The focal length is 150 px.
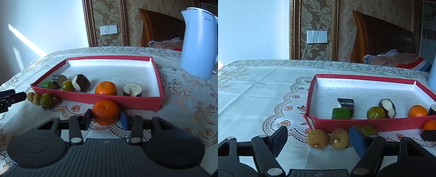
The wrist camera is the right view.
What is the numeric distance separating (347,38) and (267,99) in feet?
3.67

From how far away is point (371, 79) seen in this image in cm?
39.7

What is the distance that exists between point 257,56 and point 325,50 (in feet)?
1.65

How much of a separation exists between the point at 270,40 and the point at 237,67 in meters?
0.36

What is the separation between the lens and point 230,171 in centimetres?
5.0

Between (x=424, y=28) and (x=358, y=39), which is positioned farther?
(x=424, y=28)

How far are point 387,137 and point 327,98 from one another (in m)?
0.16

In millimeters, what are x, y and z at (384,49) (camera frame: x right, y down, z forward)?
(633, -436, 1502)

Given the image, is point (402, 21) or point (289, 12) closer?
point (289, 12)

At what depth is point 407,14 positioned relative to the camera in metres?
2.08

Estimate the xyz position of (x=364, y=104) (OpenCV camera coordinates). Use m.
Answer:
(0.085, 0.036, 0.322)

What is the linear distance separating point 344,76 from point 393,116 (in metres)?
0.18

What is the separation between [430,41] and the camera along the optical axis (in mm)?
2803

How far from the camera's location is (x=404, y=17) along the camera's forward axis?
2.01 meters

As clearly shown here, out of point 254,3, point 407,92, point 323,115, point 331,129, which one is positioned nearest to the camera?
point 331,129

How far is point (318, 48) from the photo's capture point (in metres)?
1.04

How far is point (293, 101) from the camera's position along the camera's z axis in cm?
31.9

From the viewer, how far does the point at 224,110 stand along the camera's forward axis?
25.6 cm

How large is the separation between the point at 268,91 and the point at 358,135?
300mm

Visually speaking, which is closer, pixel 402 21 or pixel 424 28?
pixel 402 21

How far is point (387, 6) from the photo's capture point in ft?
5.20

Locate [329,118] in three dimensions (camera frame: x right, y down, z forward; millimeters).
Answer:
(4, 55, 269)

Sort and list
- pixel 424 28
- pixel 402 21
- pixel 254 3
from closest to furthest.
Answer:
pixel 254 3 → pixel 402 21 → pixel 424 28
